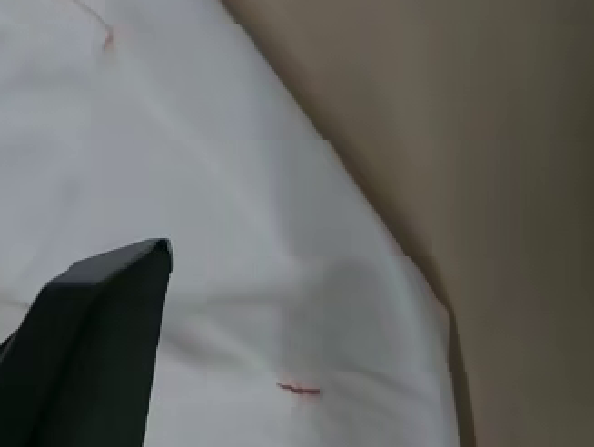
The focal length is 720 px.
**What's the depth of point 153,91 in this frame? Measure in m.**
~0.168 metres

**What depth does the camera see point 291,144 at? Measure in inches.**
~5.9 inches

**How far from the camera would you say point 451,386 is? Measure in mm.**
~134 millimetres

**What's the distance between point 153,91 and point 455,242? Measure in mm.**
~79 millimetres

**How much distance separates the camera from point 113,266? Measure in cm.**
~8.6 centimetres

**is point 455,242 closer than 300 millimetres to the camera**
yes

